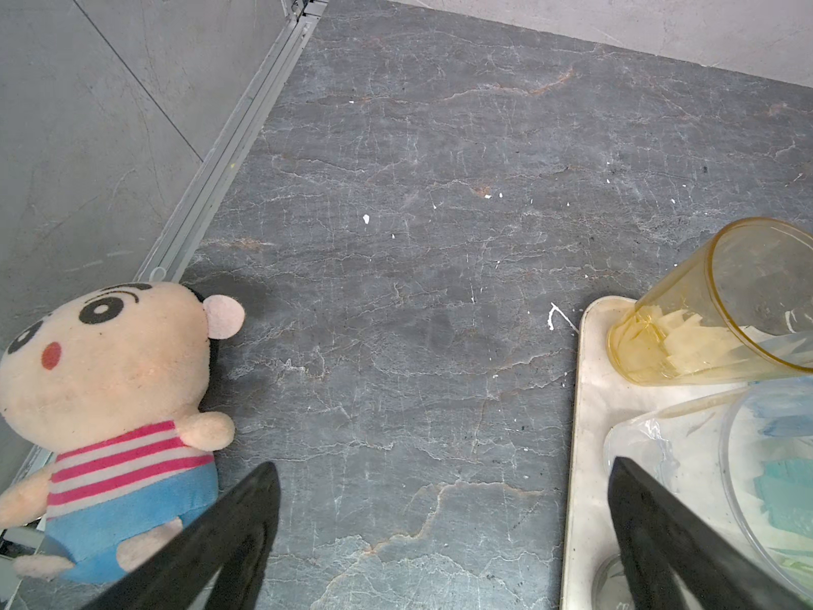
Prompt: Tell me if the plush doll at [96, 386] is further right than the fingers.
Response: No

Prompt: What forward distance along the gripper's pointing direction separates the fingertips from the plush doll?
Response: 9.2 centimeters

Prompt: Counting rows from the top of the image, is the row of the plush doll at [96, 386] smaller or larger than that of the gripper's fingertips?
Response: Smaller

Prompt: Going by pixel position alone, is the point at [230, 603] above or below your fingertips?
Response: Below

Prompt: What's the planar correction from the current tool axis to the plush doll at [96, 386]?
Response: Left 20.4 centimeters, then down 4.8 centimeters

